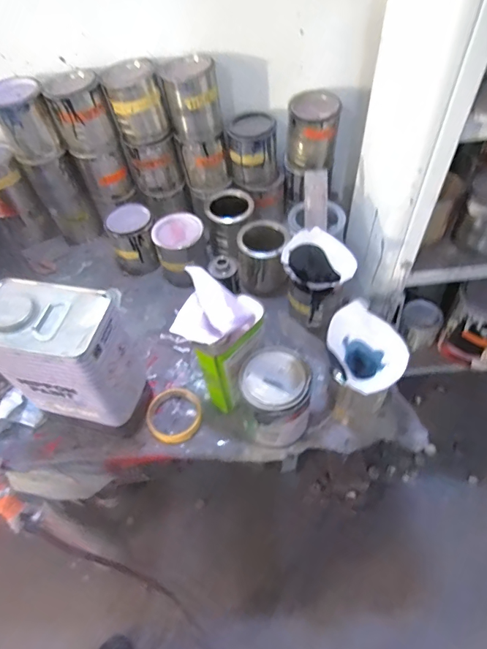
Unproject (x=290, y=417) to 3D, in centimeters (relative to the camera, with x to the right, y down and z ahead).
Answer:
(6.5, 12.8, 56.1)

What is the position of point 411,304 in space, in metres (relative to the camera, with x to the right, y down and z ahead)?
(0.415, -0.050, 1.007)

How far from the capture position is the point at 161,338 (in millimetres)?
789

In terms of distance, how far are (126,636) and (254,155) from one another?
1.290m

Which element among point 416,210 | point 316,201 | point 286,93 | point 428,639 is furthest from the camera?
point 428,639

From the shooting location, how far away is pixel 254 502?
1.291 metres

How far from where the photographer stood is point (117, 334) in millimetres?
545

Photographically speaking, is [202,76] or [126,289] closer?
[202,76]

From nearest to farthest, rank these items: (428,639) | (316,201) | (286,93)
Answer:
(316,201) → (286,93) → (428,639)

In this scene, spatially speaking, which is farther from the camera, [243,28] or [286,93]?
[286,93]

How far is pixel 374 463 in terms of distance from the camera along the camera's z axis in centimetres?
134.9

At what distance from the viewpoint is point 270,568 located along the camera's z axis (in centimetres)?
121.8

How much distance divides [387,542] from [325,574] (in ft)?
0.719

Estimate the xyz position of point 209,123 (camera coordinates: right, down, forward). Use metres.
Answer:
(-0.065, -0.384, 0.779)

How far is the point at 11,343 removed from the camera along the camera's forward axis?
0.494m

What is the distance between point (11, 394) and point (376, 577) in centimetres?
116.7

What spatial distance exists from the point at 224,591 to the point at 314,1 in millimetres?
1442

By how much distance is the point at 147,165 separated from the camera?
830 mm

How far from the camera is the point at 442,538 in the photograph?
127.2 cm

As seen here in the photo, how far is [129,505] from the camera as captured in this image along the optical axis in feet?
4.294

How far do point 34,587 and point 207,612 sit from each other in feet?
1.781

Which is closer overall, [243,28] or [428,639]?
[243,28]

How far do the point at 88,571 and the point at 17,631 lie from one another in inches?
9.85
